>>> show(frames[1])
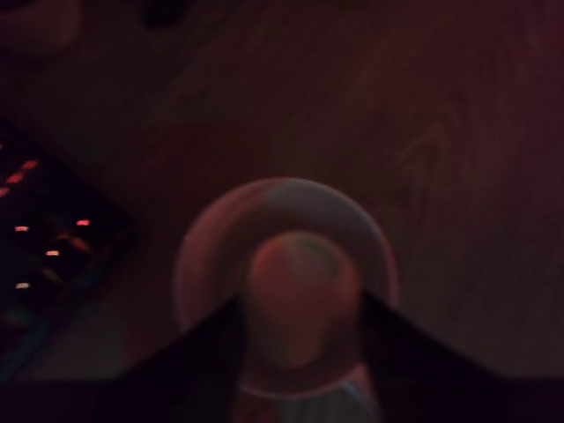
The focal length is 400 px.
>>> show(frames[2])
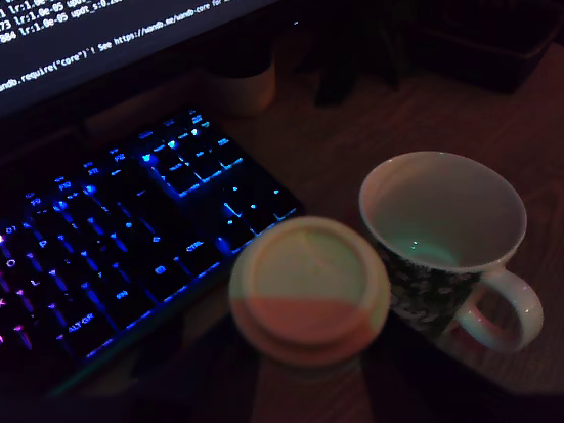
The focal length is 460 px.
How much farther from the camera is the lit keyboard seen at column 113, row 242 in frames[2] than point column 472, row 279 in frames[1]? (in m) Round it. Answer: 0.05 m
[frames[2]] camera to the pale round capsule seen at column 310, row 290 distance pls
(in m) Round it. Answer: 0.09 m
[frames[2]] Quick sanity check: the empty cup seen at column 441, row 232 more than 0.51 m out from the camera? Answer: no
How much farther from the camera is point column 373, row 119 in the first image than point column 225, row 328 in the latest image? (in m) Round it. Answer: 0.17 m
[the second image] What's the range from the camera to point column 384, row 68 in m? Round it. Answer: 0.46 m
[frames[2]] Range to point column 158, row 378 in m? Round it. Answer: 0.09 m
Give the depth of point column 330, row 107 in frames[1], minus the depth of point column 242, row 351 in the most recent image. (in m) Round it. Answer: 0.18 m
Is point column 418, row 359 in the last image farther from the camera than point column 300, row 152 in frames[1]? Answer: no
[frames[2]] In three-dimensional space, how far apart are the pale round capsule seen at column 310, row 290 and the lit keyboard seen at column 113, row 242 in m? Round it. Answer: 0.24 m
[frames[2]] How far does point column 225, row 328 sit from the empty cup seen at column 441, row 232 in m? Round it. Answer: 0.20 m
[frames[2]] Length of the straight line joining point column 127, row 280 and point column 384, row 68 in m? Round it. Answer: 0.32 m
